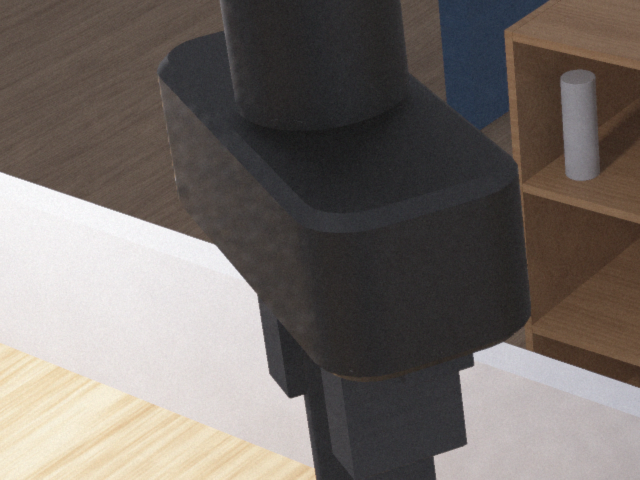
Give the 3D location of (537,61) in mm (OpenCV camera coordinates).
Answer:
(179, -147, 1951)

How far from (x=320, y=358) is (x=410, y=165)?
54 millimetres

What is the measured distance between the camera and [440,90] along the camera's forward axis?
344.2 cm

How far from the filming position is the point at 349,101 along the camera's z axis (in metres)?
0.61

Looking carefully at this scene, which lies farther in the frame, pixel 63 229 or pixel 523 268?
pixel 63 229

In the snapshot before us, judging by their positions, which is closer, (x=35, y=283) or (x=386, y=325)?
(x=386, y=325)

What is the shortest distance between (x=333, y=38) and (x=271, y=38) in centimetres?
1.6

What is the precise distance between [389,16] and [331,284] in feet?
0.25

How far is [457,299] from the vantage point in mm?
592

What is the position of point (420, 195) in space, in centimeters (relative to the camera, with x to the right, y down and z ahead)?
(2.5, -1.1, 58.0)

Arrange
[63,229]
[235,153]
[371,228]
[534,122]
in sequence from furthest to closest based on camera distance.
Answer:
[534,122]
[63,229]
[235,153]
[371,228]

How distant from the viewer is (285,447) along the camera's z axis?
1256 millimetres

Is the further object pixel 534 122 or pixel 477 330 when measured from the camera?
pixel 534 122

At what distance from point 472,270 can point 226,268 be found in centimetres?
64.5

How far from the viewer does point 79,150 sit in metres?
3.39

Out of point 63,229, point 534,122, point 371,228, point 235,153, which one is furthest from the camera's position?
point 534,122

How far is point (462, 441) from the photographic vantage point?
2.152ft

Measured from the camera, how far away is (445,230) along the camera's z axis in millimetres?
583

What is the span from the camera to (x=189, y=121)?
65.7 centimetres

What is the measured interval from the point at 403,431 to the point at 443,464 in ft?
1.75

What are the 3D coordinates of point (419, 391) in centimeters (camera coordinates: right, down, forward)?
(2.7, 4.1, 64.4)

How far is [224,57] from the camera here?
0.67m

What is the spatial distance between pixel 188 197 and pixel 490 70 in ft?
8.64
